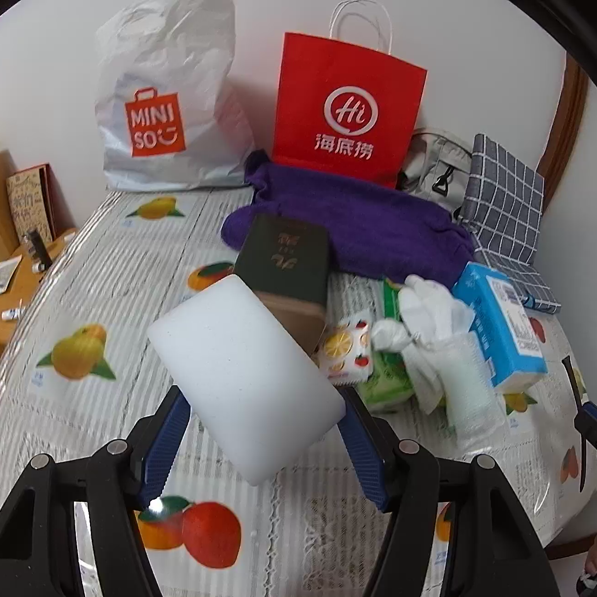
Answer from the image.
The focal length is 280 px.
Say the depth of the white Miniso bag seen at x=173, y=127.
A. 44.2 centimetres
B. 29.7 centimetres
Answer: B
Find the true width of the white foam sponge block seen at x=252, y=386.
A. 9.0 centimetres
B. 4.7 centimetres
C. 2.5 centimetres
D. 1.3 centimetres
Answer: B
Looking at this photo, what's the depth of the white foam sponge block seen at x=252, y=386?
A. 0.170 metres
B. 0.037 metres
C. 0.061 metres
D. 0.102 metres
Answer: D
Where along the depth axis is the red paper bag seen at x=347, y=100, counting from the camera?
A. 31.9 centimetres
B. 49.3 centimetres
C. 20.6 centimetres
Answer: A
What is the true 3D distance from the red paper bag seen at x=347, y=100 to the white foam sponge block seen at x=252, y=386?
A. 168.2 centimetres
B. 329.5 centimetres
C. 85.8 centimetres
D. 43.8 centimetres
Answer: D
